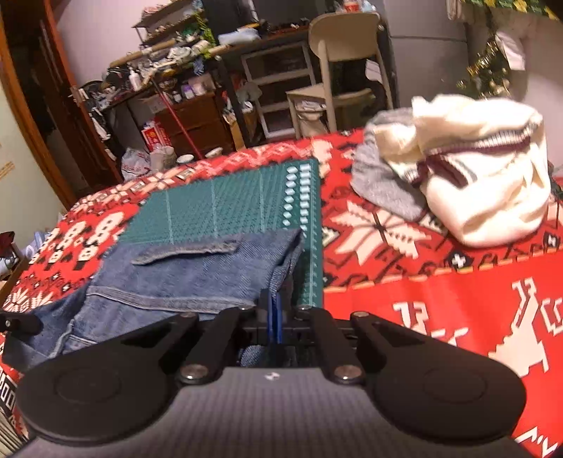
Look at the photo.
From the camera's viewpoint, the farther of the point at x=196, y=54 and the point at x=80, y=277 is the point at x=196, y=54.
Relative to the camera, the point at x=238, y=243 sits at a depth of 0.215 m.
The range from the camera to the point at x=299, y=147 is 0.418 m.
